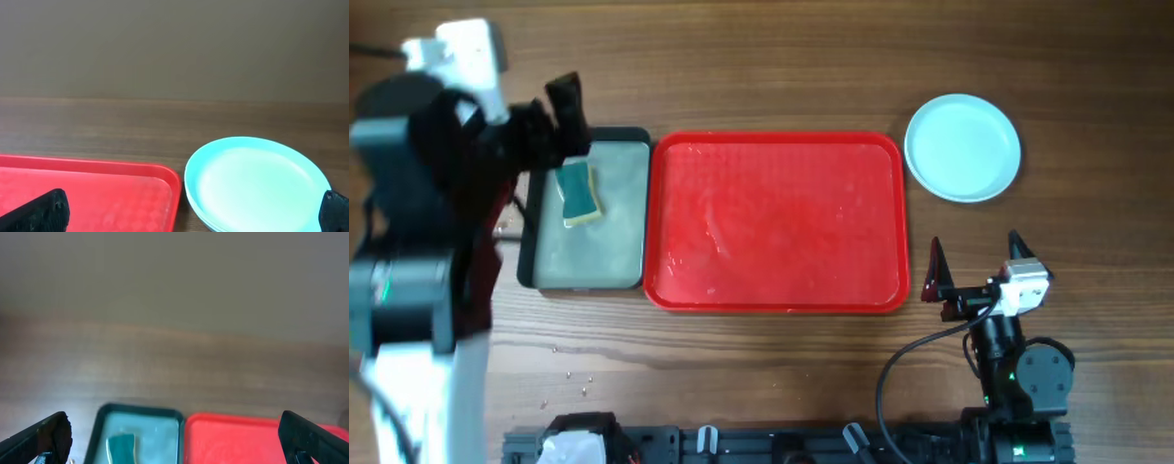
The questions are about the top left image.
To reach the plates at (253, 191), the hand has to go right.
Measured from the camera, the plates at (253, 191) is 349 mm away.
